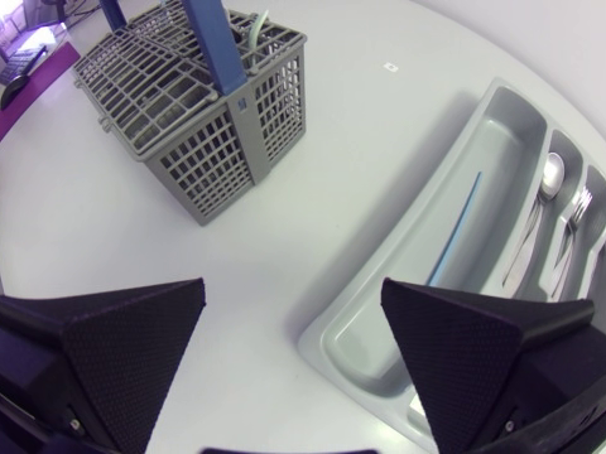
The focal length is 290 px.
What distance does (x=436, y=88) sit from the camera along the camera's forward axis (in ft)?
1.024

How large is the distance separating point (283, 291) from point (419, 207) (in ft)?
0.413

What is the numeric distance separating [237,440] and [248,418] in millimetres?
25

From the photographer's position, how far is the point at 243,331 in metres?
0.219

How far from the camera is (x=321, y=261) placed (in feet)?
0.782

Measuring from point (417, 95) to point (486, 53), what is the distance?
8.88 inches

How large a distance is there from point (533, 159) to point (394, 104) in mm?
173

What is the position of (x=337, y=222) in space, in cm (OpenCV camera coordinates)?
(3.0, -0.4, 25.0)

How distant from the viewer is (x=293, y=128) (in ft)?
0.821

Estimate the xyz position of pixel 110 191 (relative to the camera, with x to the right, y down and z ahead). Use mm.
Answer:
(-220, -39, 274)

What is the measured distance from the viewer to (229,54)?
0.131 metres

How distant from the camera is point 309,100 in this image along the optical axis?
30.7 centimetres

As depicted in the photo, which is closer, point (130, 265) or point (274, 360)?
point (274, 360)

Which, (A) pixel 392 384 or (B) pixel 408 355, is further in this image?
(A) pixel 392 384

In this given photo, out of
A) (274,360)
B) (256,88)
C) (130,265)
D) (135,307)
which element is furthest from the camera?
(130,265)

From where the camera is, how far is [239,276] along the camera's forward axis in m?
0.236

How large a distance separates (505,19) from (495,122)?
0.921 feet

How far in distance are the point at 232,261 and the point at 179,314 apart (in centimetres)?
16.1

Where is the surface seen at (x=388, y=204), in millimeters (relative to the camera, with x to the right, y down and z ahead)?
(78, -20, 255)

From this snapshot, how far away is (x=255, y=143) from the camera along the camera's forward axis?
0.682 feet

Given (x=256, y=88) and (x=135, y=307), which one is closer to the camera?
(x=135, y=307)

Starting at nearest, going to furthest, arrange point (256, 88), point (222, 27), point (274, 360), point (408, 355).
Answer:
point (408, 355) < point (222, 27) < point (256, 88) < point (274, 360)

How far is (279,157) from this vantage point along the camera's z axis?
0.267m
